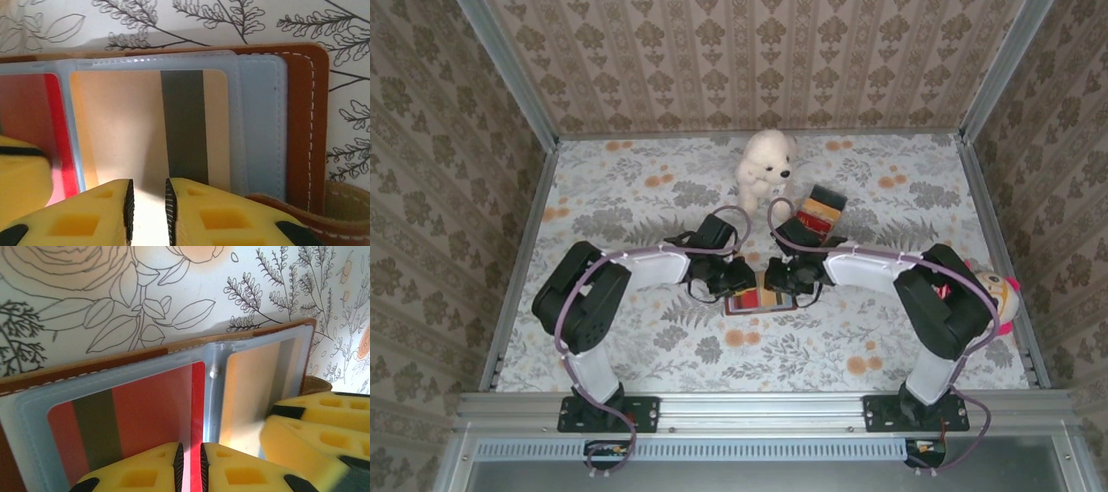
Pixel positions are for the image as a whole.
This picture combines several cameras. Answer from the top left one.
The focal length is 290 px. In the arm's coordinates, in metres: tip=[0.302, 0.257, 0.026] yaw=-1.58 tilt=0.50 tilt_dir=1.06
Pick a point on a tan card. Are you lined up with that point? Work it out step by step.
Tan card: pixel (146, 185)
Where the gripper would land: (154, 185)
Error right in the image ~ -0.003 m
Error up in the image ~ -0.001 m
Image right, in the arm's axes = (cos(yaw), sin(yaw)) = (cos(-1.58), sin(-1.58)) = (-0.009, -1.000)
Image up, in the arm's axes = (-sin(yaw), cos(yaw)) = (1.000, -0.009)
Move = error right * image right + error up * image up = -0.003 * (-0.009, -1.000) + (-0.001) * (1.000, -0.009) = (-0.001, 0.003) m
New position = tip + move = (0.302, 0.257) + (-0.001, 0.003) = (0.301, 0.260) m
Distance to move = sqrt((-0.001)**2 + 0.003**2) = 0.003 m
Lined up (within 0.02 m)? 0.003 < 0.02, so yes
